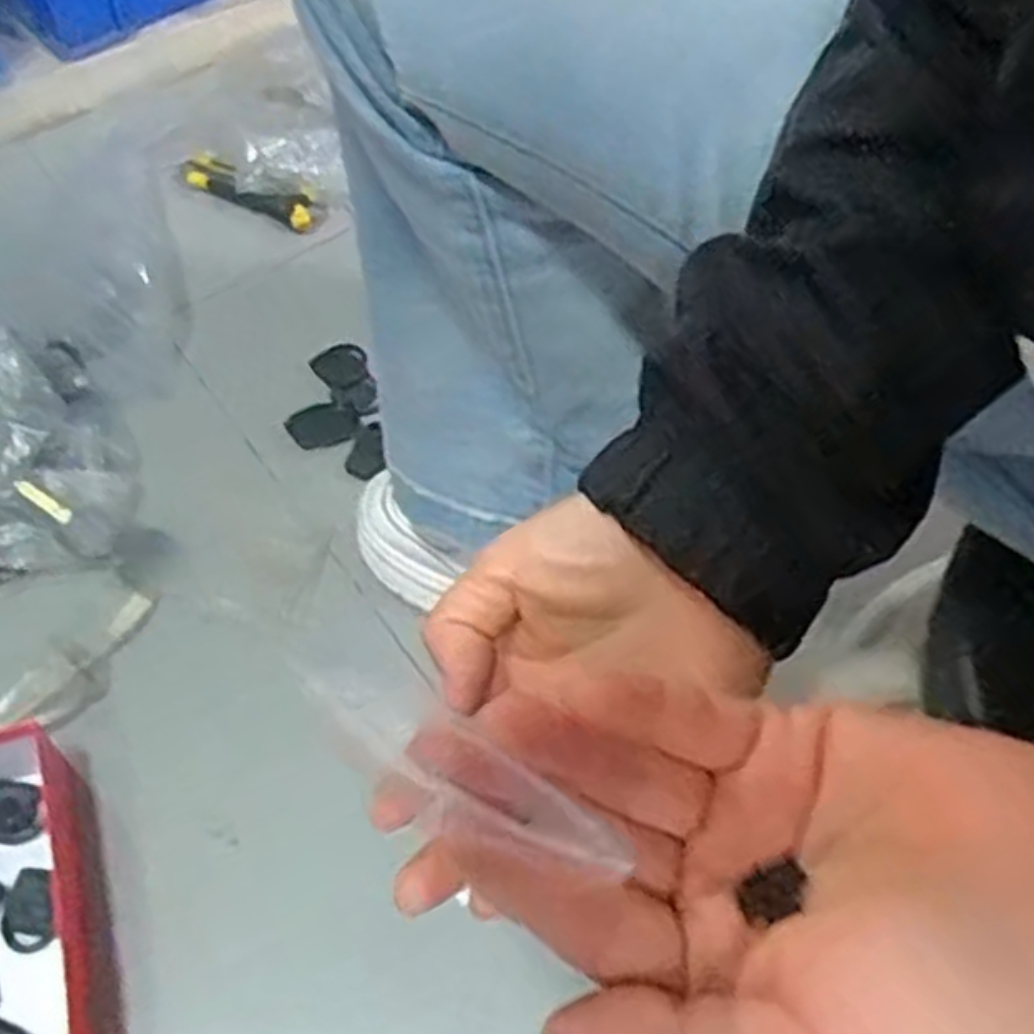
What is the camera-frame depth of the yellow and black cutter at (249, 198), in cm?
87.8
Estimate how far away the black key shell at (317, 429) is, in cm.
75.4
